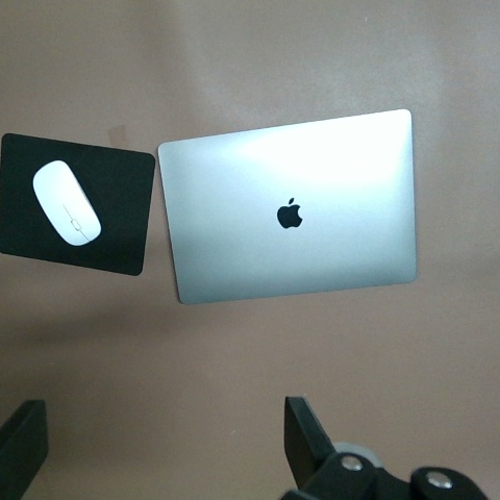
Q: Need to know how long the laptop at <290, 208> is before moving on.
A: 30.1 centimetres
Q: How wide should I open the fingers to get around the laptop at <290, 208>?
A: 21.0 centimetres
Q: Tell me the distance from the viewpoint to the laptop at <290, 208>.
A: 50.1 centimetres
